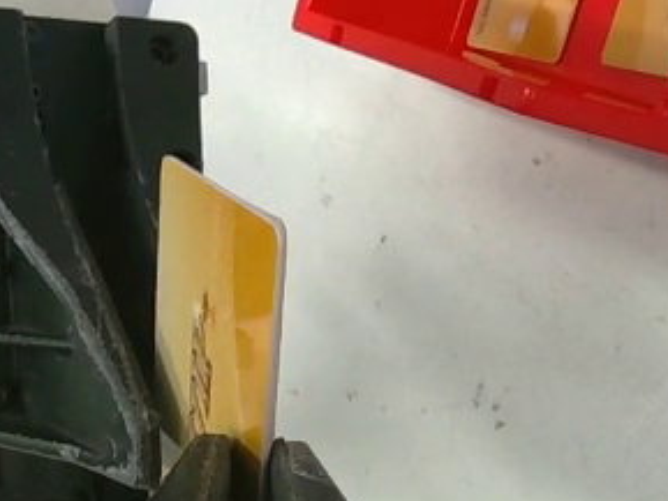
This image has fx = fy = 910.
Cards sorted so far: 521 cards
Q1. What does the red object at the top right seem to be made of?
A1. Shiny plastic

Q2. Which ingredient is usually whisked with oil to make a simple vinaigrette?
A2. Vinegar

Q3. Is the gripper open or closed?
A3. The gripper looks closed on the yellow card.

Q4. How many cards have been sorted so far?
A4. So far, 521 cards have been sorted.

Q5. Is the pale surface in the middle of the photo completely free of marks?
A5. No, it has dark specks.

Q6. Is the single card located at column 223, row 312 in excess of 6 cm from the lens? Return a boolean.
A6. true

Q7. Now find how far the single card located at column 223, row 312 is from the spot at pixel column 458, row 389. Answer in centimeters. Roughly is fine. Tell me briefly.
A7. Somewhere around 27 cm.

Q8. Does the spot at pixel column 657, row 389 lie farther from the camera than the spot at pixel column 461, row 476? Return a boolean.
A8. false

